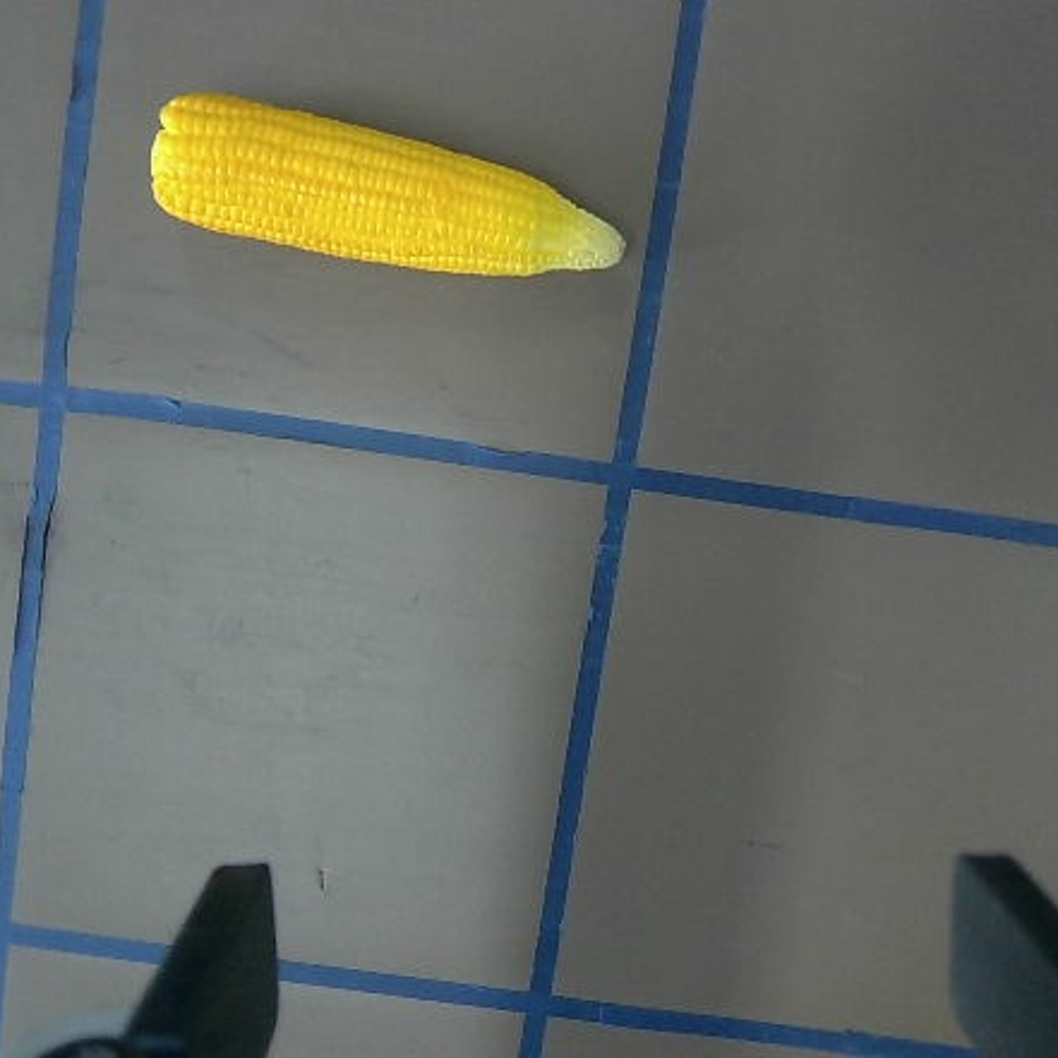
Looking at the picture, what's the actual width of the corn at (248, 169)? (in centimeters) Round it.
5 centimeters
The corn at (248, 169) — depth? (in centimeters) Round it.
41 centimeters
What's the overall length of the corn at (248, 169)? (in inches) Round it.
7 inches
